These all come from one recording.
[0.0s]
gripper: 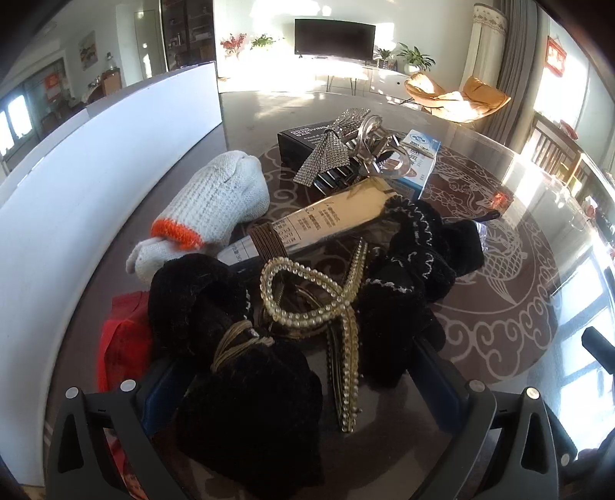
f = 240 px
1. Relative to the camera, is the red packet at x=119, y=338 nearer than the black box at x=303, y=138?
yes
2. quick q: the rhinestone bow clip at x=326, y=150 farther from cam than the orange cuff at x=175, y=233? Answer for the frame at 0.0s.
yes
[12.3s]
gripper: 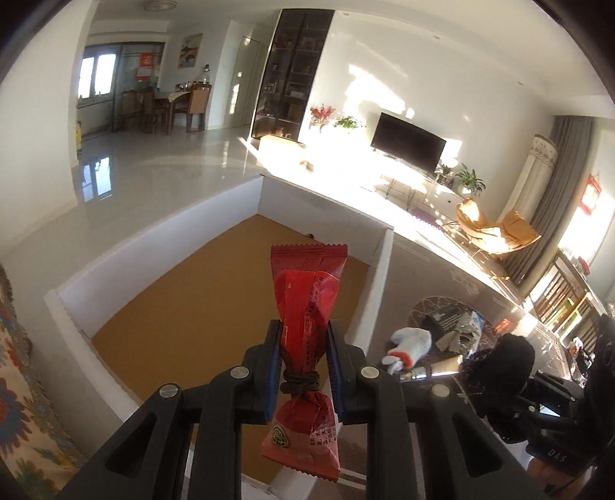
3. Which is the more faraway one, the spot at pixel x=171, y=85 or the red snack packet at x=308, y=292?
the spot at pixel x=171, y=85
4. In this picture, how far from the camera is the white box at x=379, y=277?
34.9 centimetres
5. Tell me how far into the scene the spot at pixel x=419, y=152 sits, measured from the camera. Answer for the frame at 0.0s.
19.1 centimetres
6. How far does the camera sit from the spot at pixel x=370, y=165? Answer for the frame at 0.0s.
13.6 centimetres
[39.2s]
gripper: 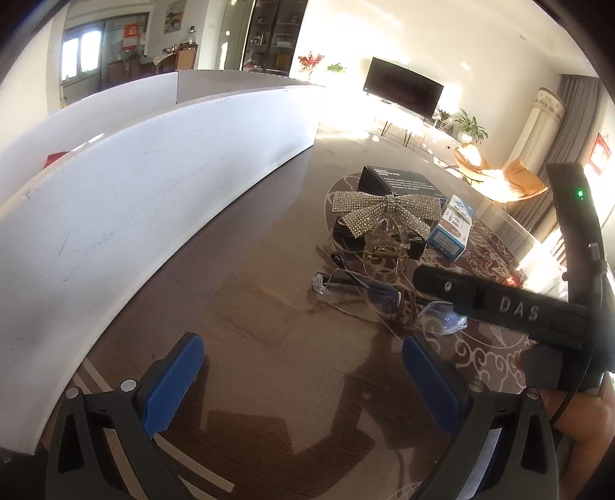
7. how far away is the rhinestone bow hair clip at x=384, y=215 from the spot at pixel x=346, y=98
305.9 centimetres
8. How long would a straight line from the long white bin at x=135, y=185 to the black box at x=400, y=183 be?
28.0 centimetres
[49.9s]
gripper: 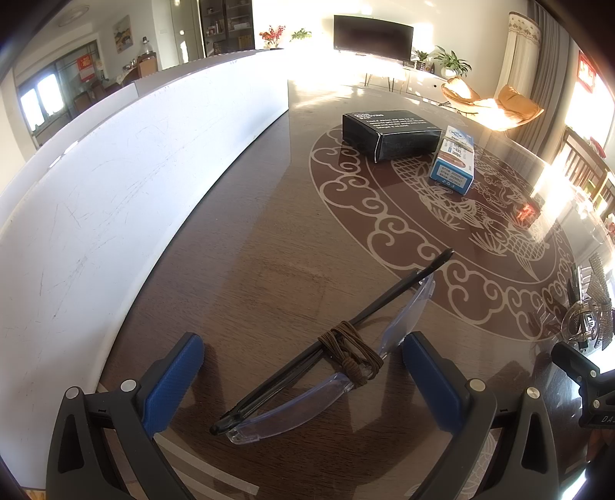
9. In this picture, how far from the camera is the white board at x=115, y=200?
10.8 centimetres
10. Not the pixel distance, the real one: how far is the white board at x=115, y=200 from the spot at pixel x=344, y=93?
48.4 centimetres
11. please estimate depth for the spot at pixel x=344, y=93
39.8 centimetres
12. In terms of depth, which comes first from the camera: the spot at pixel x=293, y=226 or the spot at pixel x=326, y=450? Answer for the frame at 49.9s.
the spot at pixel x=326, y=450
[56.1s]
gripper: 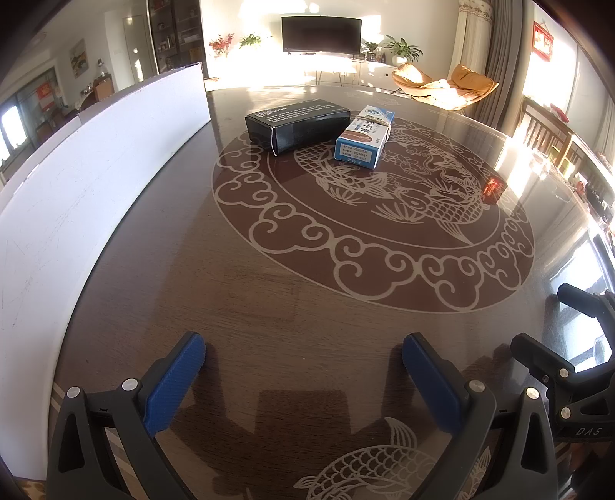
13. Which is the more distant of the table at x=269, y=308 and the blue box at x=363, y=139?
the blue box
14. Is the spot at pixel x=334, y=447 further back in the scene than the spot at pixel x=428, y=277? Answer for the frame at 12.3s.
no
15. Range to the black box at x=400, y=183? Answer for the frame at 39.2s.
26.9 centimetres
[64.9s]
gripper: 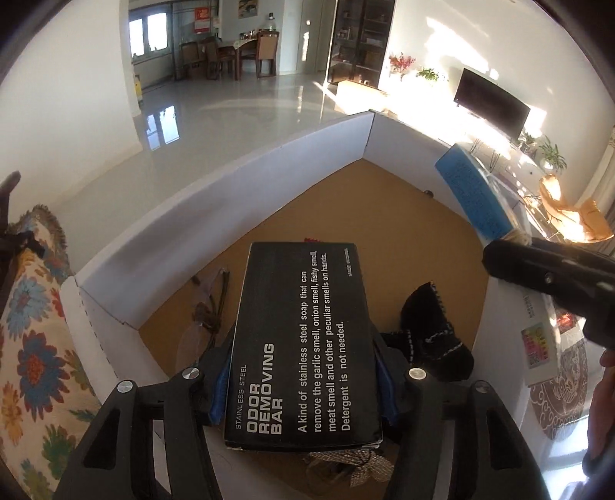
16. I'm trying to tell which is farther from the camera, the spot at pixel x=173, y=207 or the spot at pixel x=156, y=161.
the spot at pixel x=156, y=161
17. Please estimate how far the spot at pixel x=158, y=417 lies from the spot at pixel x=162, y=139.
259.8 centimetres
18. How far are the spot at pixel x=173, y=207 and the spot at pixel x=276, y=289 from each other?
11.6 centimetres
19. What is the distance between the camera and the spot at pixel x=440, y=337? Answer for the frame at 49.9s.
13.1 centimetres
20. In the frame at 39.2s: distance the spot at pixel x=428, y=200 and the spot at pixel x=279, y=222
14.2 centimetres
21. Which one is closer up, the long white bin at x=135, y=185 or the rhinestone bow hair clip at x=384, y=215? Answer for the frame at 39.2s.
the long white bin
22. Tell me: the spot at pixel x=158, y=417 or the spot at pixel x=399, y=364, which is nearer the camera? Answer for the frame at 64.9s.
the spot at pixel x=158, y=417
